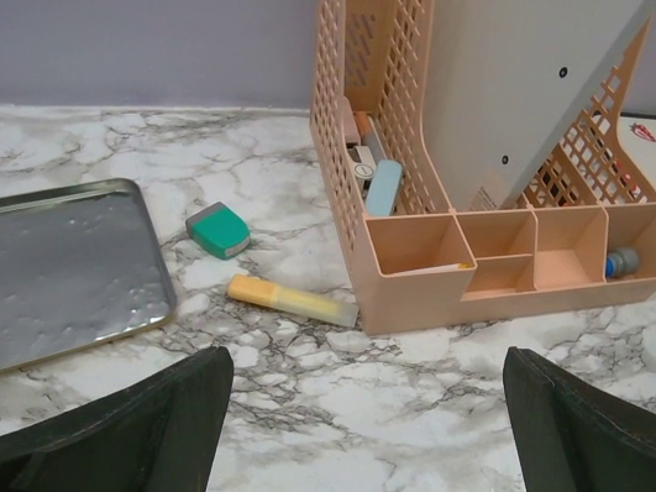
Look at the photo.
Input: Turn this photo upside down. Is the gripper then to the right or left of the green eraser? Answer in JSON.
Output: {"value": "left"}
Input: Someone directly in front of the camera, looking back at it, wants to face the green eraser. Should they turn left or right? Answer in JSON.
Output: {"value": "right"}
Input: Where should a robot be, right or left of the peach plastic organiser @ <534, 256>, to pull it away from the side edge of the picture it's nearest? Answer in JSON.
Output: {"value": "left"}
